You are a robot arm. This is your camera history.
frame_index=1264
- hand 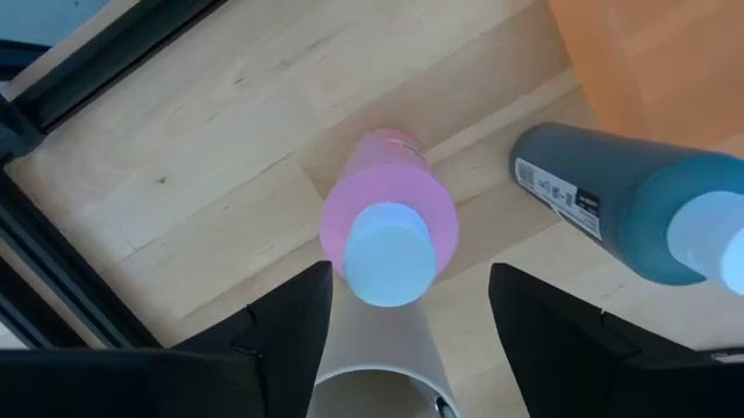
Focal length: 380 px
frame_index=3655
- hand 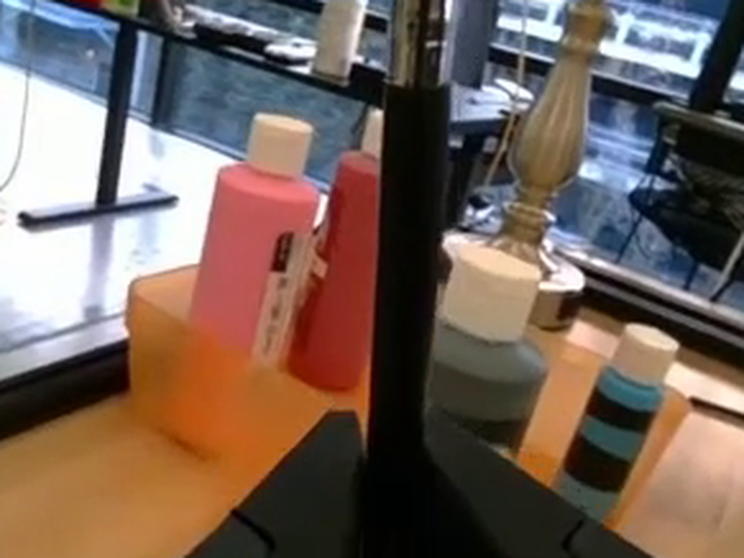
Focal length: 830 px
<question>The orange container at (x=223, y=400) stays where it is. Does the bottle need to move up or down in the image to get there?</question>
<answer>down</answer>
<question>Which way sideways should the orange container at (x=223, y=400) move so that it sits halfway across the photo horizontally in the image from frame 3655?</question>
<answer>right</answer>
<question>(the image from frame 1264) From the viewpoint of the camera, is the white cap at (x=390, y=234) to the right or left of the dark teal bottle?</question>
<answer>left</answer>
